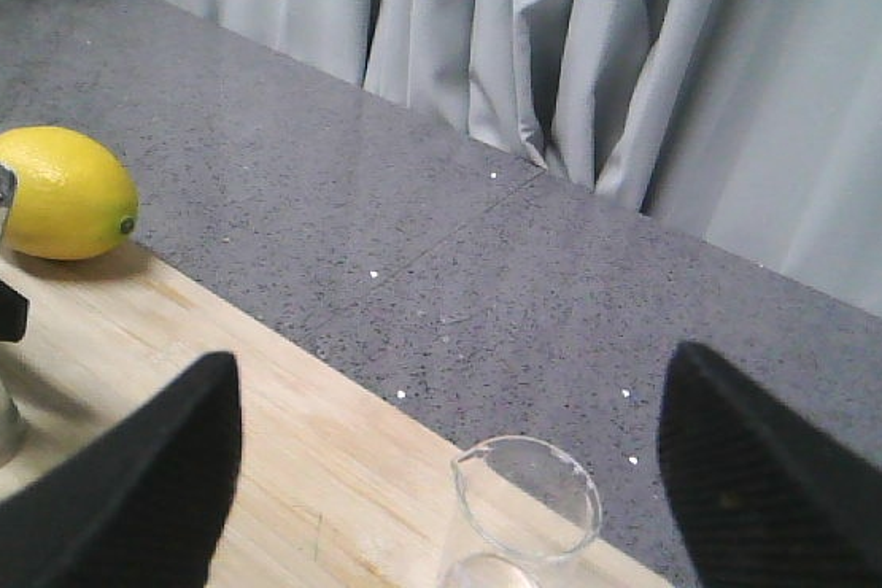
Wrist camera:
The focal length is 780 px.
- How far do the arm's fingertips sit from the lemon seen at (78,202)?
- It's 13 inches.
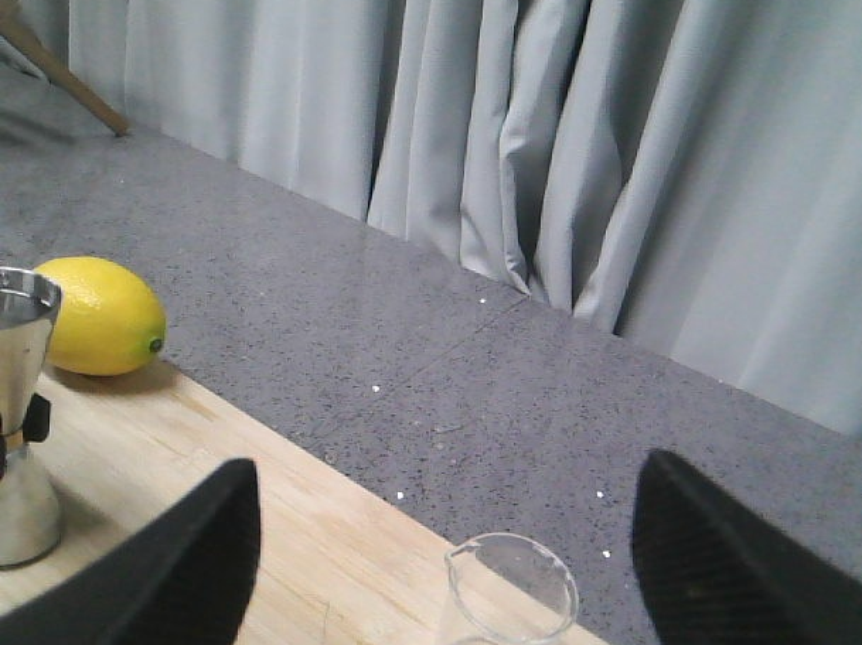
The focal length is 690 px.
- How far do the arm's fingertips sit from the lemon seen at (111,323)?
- It's 13 inches.
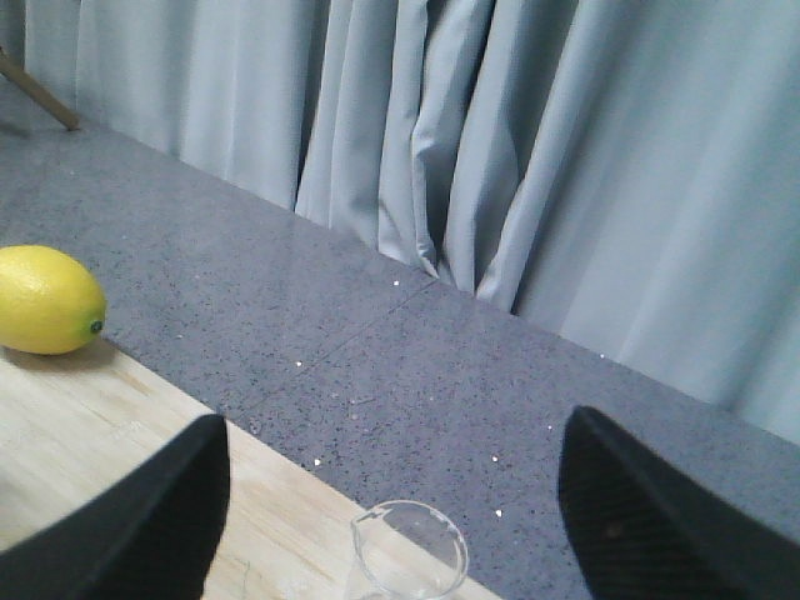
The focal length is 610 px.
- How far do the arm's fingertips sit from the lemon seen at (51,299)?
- It's 13 inches.
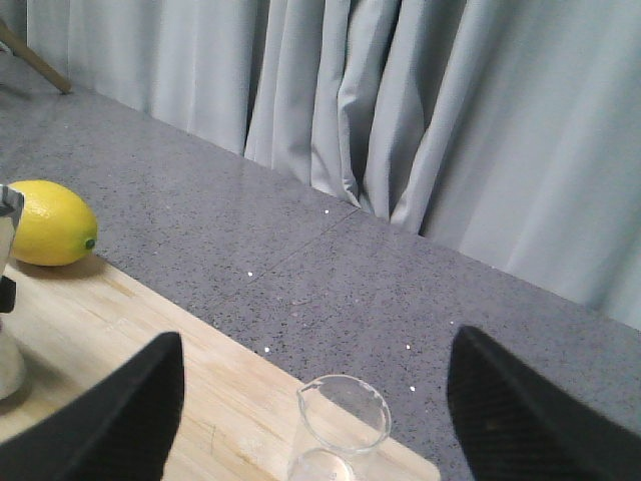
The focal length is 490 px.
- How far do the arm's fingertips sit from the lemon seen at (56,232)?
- It's 13 inches.
